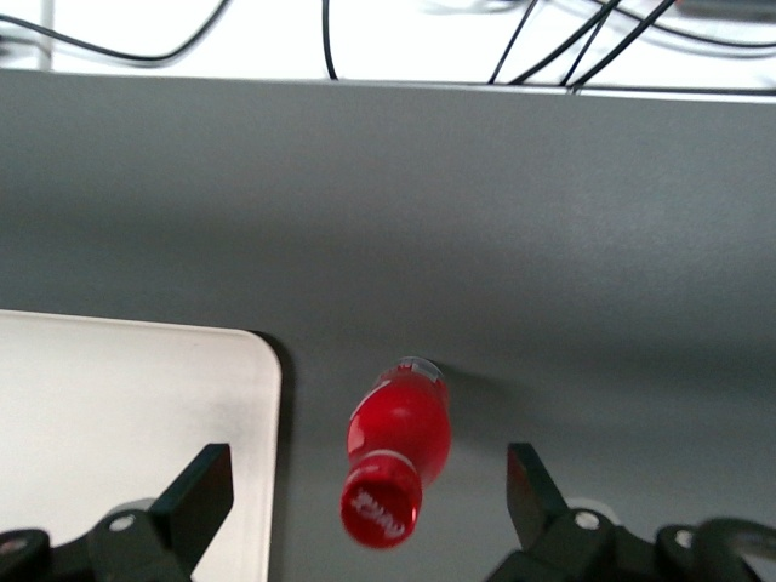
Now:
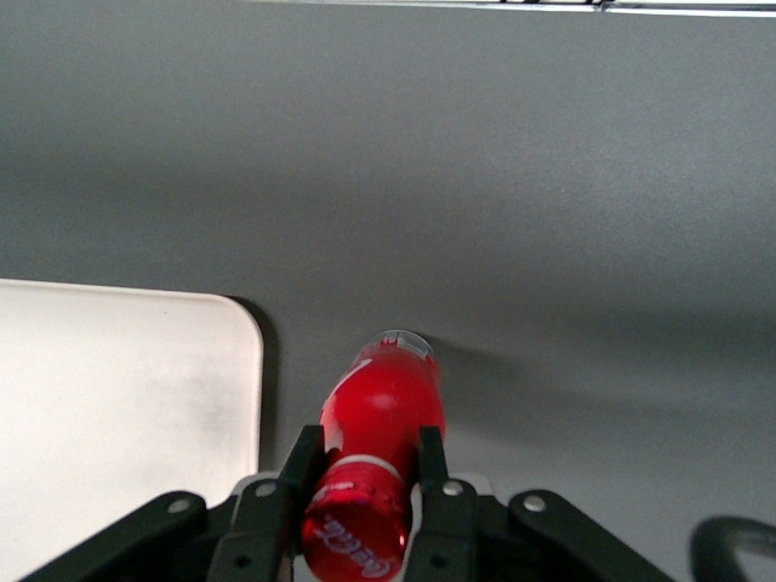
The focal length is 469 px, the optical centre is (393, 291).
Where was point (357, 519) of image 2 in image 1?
moved
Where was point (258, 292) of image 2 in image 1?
[278, 328]
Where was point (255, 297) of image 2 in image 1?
[275, 332]
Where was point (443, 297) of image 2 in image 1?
[439, 334]
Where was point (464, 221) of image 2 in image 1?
[457, 268]
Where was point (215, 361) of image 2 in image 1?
[238, 389]
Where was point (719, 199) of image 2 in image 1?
[676, 250]
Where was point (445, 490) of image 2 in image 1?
on the gripper
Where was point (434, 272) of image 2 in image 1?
[431, 311]
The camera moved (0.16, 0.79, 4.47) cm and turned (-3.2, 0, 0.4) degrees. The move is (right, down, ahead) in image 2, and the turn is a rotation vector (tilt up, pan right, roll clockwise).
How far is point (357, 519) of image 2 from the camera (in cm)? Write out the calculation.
In image 1: it moved, so can't triangulate
Estimated depth: about 11.3 cm
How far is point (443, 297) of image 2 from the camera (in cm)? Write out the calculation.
In image 1: (439, 334)
Lens distortion: small
Without the rotation = (439, 334) rotated by (3.2, 0, -0.4) degrees = (439, 307)
Disparity in y = 307 - 297 = 10 px
Pixels from centre = 307 - 291 = 16 px
Depth = (focal length * move down - pixels from centre * move ahead) / disparity = (469 * 0.79 - 16 * 4.47) / 10 = (370.51 - 71.52) / 10 = 298.99 / 10 = 29.9 cm
